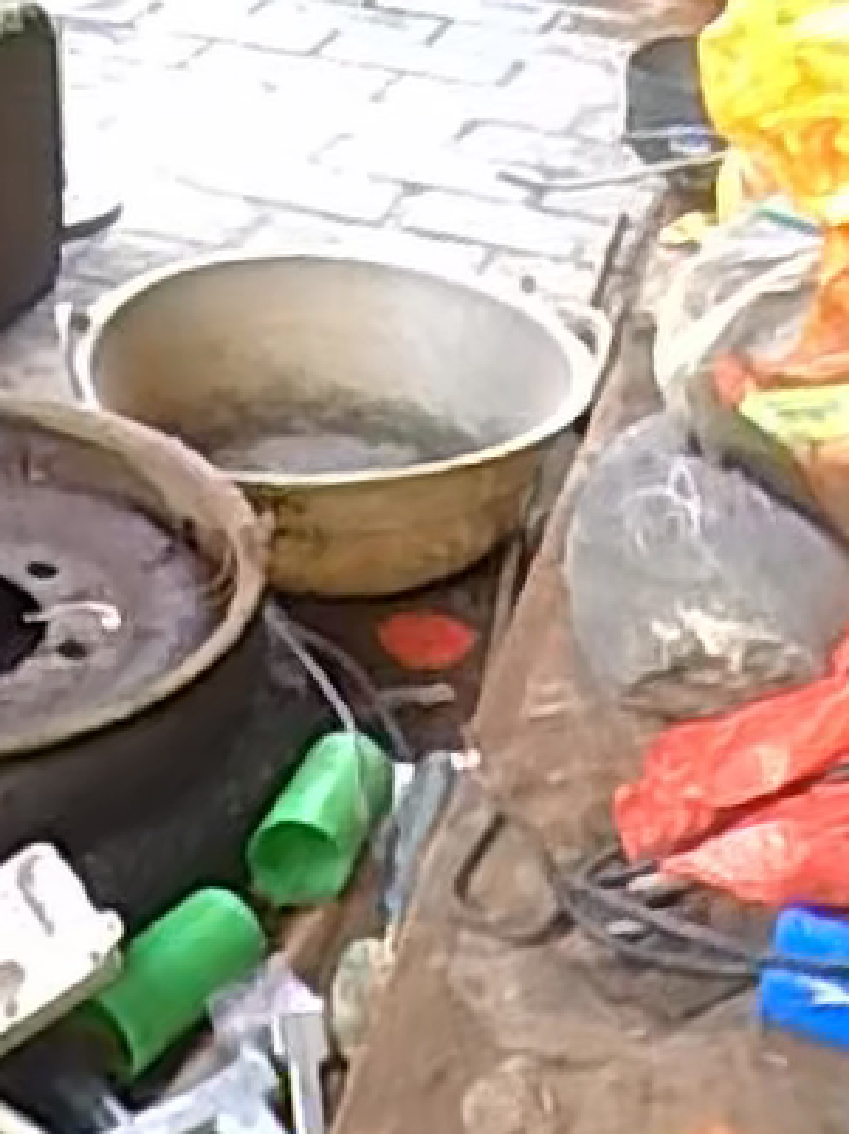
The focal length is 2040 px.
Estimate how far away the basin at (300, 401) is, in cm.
151.8
